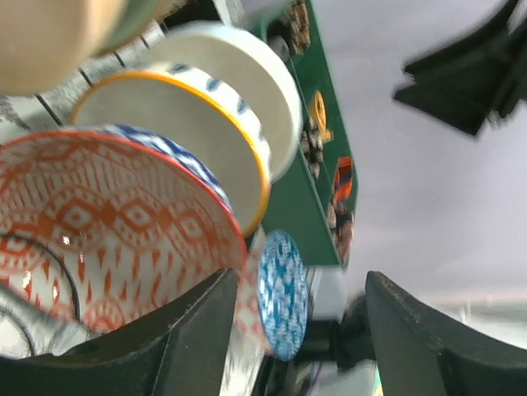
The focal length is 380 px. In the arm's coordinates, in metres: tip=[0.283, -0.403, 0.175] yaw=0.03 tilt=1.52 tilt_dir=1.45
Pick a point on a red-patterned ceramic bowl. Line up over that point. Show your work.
Red-patterned ceramic bowl: pixel (111, 230)
Spot straight below the gripper: (33, 316)
Offset right in the image ~ -0.002 m
Offset up in the image ~ 0.042 m
Image right, in the arm's axes = (cos(yaw), sin(yaw)) = (cos(0.03), sin(0.03)) = (1.000, 0.030)
Image up, in the arm's axes = (-sin(yaw), cos(yaw)) = (-0.030, 1.000)
Move = offset right * image right + offset up * image up = -0.002 * (1.000, 0.030) + 0.042 * (-0.030, 1.000) = (-0.003, 0.042) m
Goal = tip + move = (0.283, -0.403) + (-0.003, 0.042) = (0.280, -0.361) m
Length of the move = sqrt((-0.003)**2 + 0.042**2) = 0.042 m
Lined up before moving (within 0.02 m)? 0.042 >= 0.02, so no
